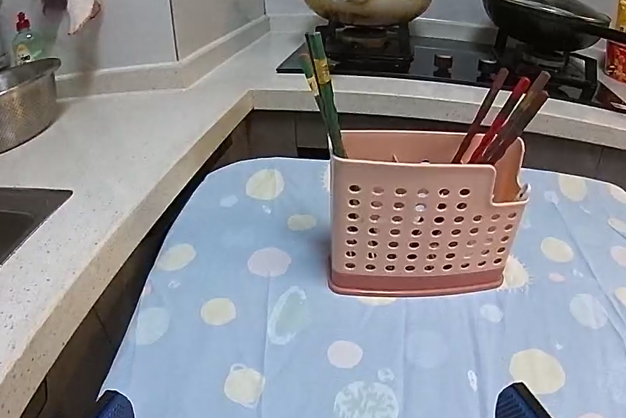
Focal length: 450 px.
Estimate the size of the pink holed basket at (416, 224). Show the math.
Real span ≈ 15.9 cm
Edge pixels: (427, 295), (429, 131)
Span in pixels = √((429 - 427)² + (295 - 131)²) = 164 px
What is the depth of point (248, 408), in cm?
33.2
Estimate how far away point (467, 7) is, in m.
1.068
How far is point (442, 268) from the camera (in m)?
0.414
